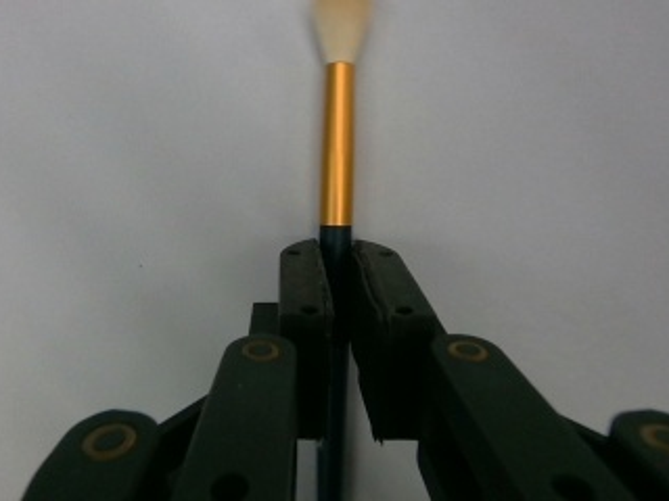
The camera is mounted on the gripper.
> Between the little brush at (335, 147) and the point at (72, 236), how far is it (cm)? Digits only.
6.5
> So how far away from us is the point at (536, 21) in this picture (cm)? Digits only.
10.4
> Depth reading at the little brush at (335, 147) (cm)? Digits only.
10.0
